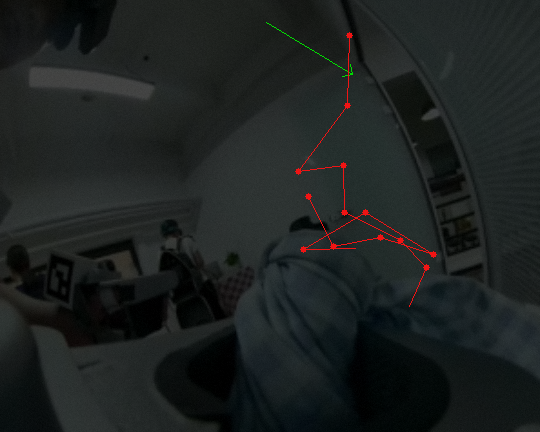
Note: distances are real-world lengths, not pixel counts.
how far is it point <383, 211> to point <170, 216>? About 3.19 m
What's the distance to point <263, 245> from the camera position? About 2.34 m
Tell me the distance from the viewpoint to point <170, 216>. About 2.98 m
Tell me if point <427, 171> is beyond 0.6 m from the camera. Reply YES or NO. YES
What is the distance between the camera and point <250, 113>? About 2.22 m
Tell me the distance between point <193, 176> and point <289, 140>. About 2.01 m
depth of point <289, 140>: About 1.89 m
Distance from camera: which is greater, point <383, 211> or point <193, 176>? Point <193, 176>
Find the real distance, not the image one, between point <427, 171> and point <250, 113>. About 2.21 m
